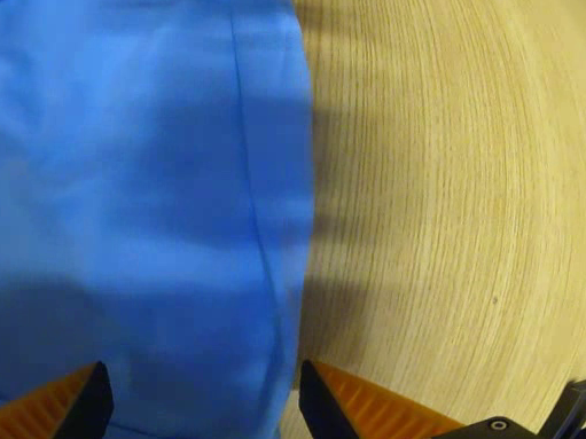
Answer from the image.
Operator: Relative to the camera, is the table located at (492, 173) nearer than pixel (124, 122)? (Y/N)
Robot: N
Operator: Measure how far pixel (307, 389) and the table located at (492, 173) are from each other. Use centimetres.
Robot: 14.5 cm
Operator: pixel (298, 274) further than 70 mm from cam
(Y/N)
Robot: Y
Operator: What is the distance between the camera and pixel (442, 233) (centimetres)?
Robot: 16.2 cm
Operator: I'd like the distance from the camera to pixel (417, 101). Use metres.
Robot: 0.167 m
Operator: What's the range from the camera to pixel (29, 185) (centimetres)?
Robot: 12.6 cm
